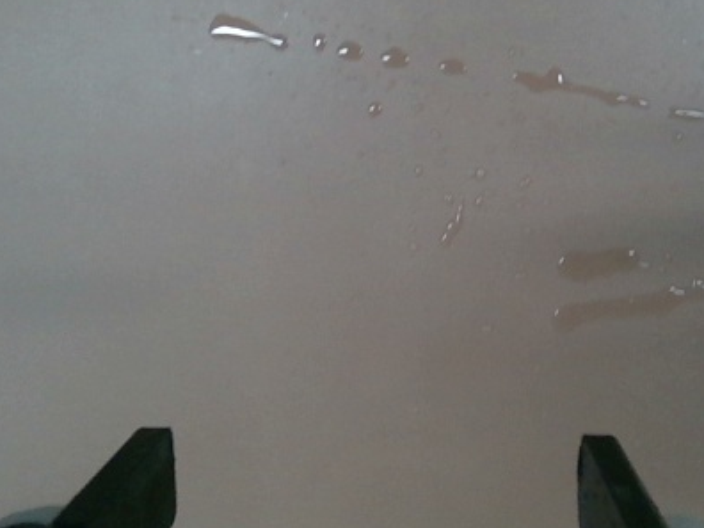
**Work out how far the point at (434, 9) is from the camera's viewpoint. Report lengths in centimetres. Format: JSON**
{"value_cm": 52.8}

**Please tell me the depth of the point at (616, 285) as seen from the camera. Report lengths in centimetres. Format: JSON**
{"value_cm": 56.8}

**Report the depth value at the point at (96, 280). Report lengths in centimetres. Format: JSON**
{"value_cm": 62.4}

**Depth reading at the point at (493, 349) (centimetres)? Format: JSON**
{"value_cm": 59.7}

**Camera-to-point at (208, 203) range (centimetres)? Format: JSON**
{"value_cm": 59.3}

